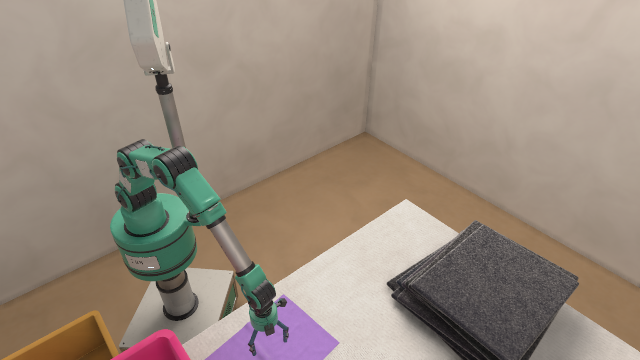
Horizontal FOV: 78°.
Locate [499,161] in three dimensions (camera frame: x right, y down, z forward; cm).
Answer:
(147.7, -15.2, 325.0)

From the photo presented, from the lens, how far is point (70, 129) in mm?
2376

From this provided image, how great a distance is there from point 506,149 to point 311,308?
87.31 inches

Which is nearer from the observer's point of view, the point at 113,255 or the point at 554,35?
the point at 554,35

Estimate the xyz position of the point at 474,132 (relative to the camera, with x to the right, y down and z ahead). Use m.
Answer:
(1.299, -0.399, 3.321)

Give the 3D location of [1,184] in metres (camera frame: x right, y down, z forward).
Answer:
(-1.835, 0.026, 2.276)

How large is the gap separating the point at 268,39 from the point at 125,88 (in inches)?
42.91

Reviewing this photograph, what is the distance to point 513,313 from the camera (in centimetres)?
154.6

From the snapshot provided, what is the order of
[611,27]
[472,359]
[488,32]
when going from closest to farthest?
[472,359] → [611,27] → [488,32]

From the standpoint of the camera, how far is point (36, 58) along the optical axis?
2095mm

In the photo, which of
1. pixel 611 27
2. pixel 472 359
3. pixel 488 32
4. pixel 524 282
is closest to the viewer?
pixel 472 359

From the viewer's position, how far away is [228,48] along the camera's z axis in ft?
9.19

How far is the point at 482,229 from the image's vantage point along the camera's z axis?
190.2cm

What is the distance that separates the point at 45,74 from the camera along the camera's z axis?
215.6cm

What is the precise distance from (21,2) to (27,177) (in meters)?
0.99

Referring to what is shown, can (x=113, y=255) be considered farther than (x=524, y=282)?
Yes

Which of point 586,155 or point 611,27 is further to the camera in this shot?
point 586,155

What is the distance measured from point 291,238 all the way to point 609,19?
8.242ft

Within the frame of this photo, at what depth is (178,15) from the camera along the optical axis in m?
2.47

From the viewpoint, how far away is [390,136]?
4.12 metres

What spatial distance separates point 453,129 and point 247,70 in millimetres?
1829

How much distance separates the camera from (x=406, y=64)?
3.58 meters

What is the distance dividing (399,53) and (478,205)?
5.024 ft
